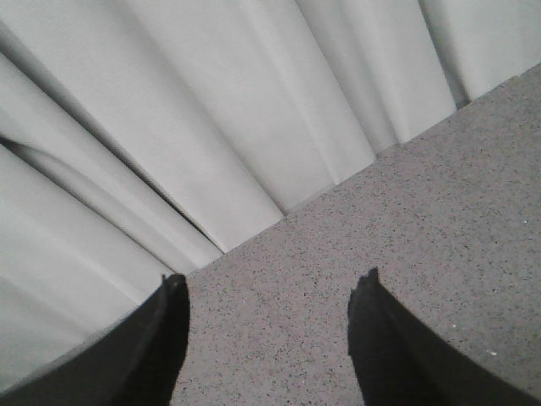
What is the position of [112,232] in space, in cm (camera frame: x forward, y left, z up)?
(52.5, 19.8, -5.8)

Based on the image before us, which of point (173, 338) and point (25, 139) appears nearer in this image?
point (173, 338)

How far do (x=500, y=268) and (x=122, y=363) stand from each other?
440 millimetres

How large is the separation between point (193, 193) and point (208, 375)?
8.52 inches

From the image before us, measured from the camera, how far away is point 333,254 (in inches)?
20.63

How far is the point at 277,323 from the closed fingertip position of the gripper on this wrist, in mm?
401

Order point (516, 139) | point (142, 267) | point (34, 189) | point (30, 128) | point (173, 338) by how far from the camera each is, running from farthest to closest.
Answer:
point (142, 267), point (516, 139), point (34, 189), point (30, 128), point (173, 338)

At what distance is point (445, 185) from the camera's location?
51.8 cm

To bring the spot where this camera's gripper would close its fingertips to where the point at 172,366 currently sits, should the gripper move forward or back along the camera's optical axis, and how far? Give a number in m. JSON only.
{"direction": "back", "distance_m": 0.020}

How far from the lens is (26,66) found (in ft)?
1.326

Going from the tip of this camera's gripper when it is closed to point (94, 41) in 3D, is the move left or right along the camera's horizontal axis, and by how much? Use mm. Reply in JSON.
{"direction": "left", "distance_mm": 166}

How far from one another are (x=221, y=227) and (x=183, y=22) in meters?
0.264

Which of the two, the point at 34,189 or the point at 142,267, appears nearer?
the point at 34,189

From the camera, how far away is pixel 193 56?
0.461 meters

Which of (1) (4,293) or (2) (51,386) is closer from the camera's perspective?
(2) (51,386)

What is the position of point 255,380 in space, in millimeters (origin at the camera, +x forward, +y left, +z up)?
(462, 17, -213)

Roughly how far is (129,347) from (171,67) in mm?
416

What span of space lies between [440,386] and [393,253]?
1.443 feet

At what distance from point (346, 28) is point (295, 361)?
0.378 metres

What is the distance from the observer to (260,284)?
542mm

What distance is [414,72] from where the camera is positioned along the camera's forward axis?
531 mm

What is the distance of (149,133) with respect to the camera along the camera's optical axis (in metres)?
0.458

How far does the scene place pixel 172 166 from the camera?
1.605 ft

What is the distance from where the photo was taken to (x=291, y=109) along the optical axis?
0.507 m

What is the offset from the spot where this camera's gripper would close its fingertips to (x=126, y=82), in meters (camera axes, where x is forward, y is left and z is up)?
(0.308, 0.146, 0.138)

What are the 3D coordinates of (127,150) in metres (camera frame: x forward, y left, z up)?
(0.462, 0.159, 0.040)

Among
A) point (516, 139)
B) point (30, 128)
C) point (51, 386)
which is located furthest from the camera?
point (516, 139)
